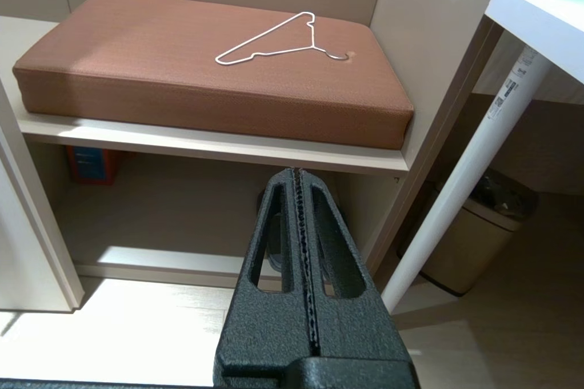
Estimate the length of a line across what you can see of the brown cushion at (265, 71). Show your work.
Actual size ~ 65.9 cm
Endpoints: (31, 47), (401, 85)
Size in pixels = sqrt((401 - 31)**2 + (85 - 47)**2) = 372 px
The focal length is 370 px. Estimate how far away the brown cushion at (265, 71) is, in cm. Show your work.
Distance = focal length * actual size / size in pixels = 370 * 65.9 / 372 = 65.5 cm
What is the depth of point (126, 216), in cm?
95.7
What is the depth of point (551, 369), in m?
0.838
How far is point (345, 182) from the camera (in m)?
1.030
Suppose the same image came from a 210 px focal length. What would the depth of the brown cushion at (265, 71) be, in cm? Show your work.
Distance = focal length * actual size / size in pixels = 210 * 65.9 / 372 = 37.2 cm
